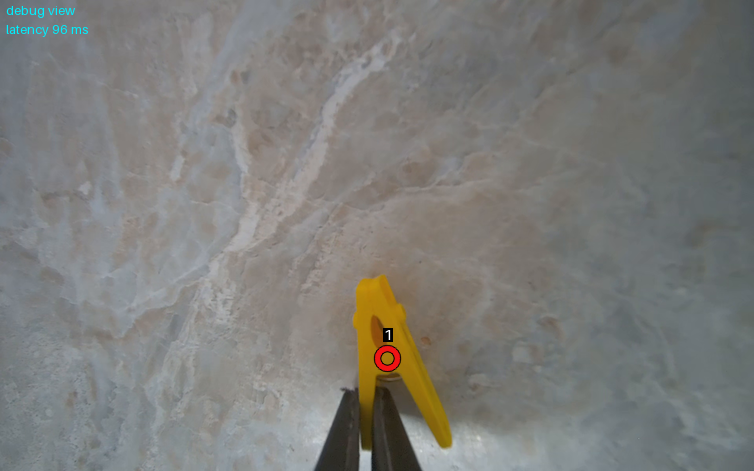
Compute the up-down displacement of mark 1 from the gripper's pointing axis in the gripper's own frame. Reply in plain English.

A correction of 0.8 inches up.

